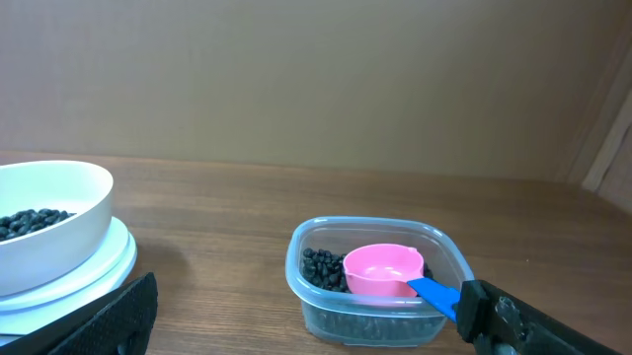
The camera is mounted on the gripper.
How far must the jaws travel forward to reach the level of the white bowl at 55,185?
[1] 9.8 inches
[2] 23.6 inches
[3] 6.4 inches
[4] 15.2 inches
1
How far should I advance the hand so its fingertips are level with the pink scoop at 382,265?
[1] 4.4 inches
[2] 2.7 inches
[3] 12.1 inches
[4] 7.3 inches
4
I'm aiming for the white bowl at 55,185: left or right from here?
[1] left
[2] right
1
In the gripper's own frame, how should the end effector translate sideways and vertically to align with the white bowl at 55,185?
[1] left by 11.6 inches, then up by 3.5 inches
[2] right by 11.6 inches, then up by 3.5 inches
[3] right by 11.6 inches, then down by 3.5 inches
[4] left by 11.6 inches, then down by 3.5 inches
4
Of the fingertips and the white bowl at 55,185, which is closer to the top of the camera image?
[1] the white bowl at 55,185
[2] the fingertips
1
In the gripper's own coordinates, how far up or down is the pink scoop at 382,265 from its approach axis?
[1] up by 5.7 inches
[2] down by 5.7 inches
2
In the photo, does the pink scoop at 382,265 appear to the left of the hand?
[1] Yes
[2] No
2
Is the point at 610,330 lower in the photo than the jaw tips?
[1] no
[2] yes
2
